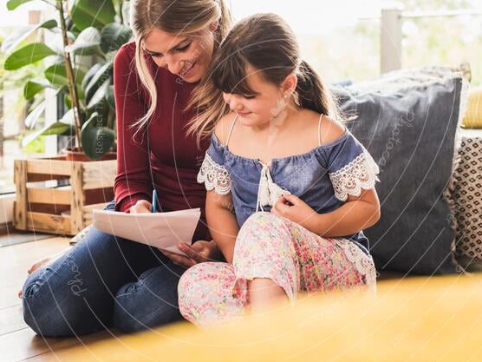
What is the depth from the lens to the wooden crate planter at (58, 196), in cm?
190.9
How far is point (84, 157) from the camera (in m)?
1.967
